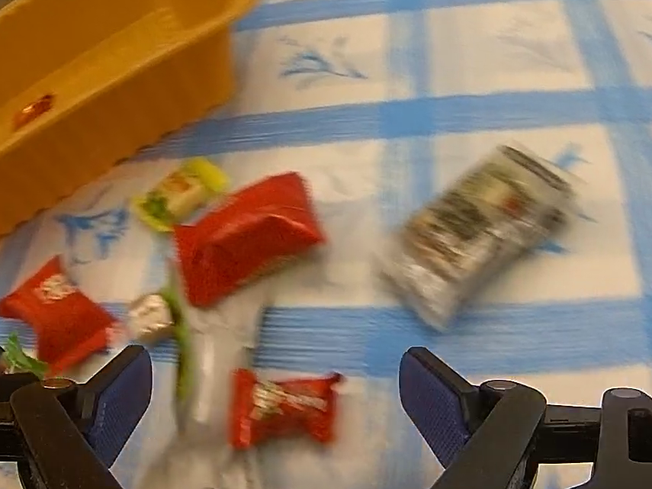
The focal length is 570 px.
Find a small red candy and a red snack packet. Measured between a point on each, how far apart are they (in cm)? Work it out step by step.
Small red candy: at (286, 406), depth ≈ 19.0 cm
Red snack packet: at (265, 224), depth ≈ 22.6 cm
Difference across the image ≈ 6.3 cm
Depth difference = 22.6 − 19.0 = 3.6 cm
Total distance = √(difference across the image² + depth difference²) = √(6.3² + 3.6²) = 7.3 cm
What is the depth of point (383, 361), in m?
0.208
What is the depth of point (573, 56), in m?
0.273
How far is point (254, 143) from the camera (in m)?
0.303
